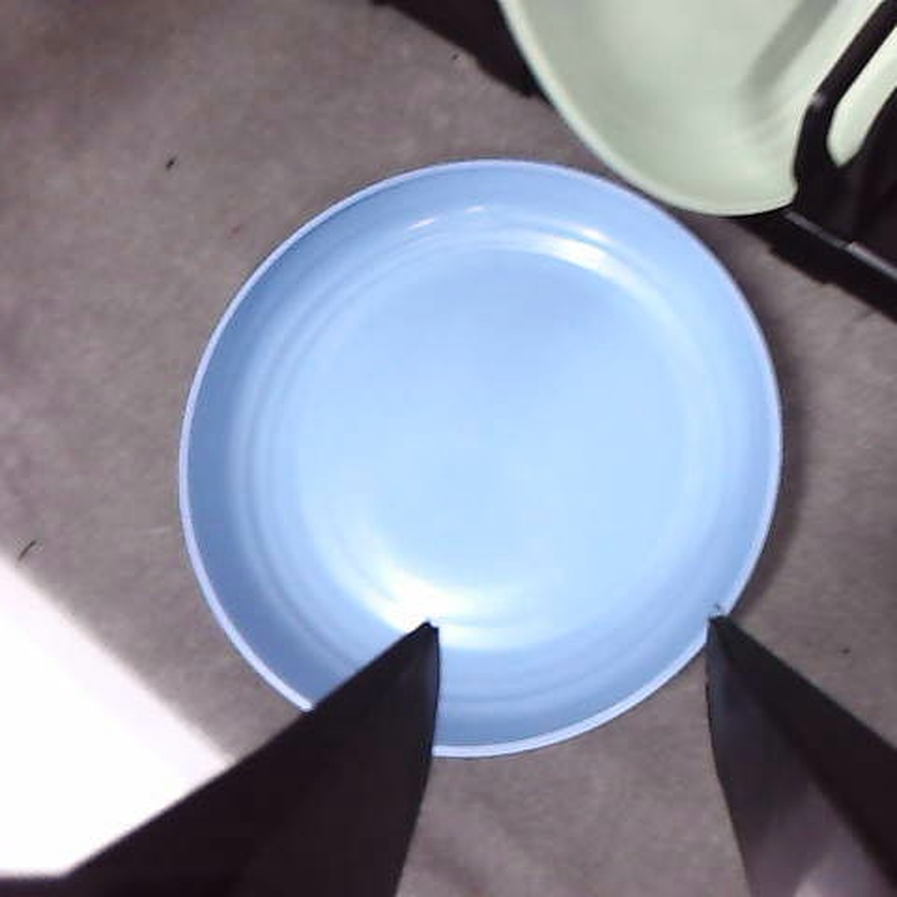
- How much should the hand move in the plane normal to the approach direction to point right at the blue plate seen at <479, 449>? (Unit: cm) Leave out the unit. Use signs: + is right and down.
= [-3.2, +3.8]
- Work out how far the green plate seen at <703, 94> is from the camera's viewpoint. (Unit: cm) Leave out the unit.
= 28.2
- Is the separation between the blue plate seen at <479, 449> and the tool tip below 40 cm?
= Yes.
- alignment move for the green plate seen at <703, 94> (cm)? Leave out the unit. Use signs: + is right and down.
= [+4.5, -8.0]
